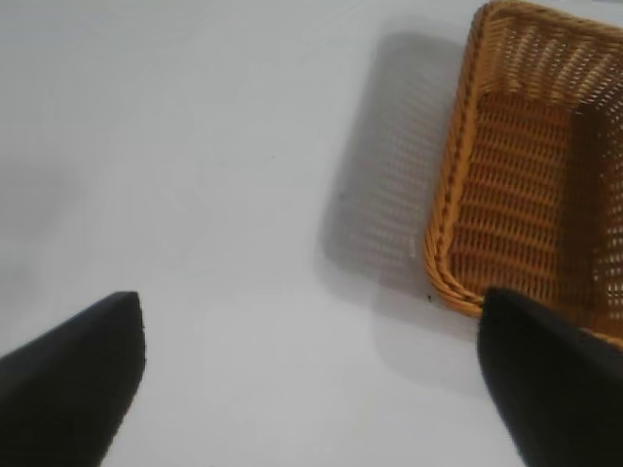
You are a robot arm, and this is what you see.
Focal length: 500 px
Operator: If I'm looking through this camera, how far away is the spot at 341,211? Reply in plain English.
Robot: Somewhere near 17.4 inches.
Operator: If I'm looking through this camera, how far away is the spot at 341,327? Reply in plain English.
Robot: Somewhere near 15.7 inches.
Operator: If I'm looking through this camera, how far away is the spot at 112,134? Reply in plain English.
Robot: Somewhere near 17.9 inches.
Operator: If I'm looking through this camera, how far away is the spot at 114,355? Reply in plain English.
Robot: Somewhere near 4.2 inches.
